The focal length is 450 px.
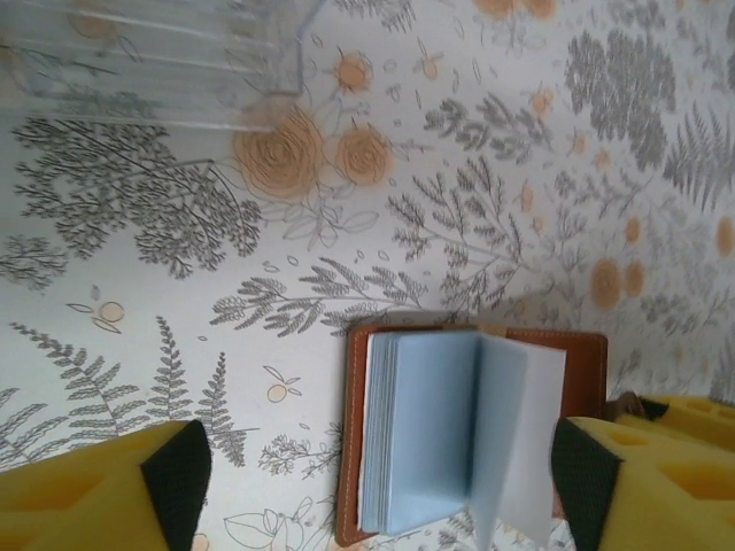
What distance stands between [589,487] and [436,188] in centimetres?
18.0

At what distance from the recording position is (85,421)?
0.512 ft

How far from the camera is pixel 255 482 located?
19.0 cm

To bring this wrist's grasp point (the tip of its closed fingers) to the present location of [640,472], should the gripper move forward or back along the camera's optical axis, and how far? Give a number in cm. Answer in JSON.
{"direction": "back", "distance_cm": 2.8}

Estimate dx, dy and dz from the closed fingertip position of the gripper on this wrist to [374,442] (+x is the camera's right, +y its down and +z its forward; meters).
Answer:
(0.000, 0.044, 0.117)

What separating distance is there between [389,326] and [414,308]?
1.9cm

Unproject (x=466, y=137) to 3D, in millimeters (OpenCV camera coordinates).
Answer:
(53, -78, 249)

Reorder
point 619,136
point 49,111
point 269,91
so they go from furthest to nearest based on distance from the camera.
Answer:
point 619,136, point 269,91, point 49,111

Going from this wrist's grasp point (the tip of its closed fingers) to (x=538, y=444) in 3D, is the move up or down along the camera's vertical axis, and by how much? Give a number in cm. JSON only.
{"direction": "down", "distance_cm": 4.1}

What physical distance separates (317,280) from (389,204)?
0.177 feet

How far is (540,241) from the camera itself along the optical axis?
0.941 ft

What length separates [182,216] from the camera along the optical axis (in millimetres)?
171

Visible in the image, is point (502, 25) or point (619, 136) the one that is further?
point (619, 136)

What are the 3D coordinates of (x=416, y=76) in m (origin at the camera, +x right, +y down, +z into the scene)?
(0.023, -0.103, 0.228)

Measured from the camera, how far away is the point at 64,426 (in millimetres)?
153

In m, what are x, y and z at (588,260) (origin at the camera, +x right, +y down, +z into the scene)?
(0.154, -0.012, 0.316)

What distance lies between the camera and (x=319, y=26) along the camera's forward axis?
199mm

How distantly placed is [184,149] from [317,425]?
5.14 inches

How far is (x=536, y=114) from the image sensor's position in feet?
0.92

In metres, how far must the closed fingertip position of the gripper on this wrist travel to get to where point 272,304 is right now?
0.11

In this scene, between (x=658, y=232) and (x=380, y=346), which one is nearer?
(x=380, y=346)

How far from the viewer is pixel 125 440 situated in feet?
0.27

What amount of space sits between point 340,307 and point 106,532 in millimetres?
152

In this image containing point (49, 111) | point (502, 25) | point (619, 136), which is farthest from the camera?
point (619, 136)

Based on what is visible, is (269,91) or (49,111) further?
(269,91)

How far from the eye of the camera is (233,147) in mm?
180
